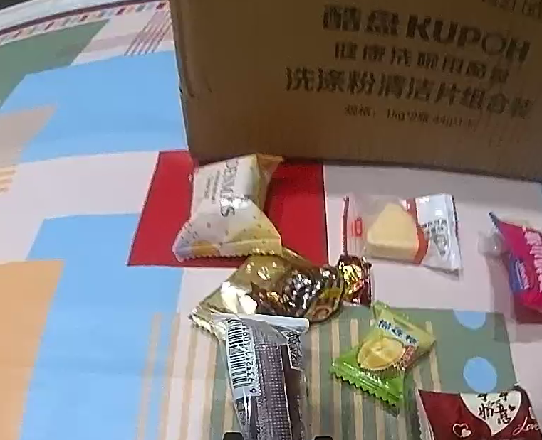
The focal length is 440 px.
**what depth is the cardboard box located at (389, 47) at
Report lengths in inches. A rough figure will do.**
around 8 inches

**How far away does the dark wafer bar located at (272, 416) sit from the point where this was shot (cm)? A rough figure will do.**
around 10 centimetres

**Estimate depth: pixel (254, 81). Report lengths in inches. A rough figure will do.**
around 8 inches

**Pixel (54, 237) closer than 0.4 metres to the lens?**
yep

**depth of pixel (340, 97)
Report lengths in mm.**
around 218 millimetres

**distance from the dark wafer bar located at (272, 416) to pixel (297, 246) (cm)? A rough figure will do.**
around 11 centimetres

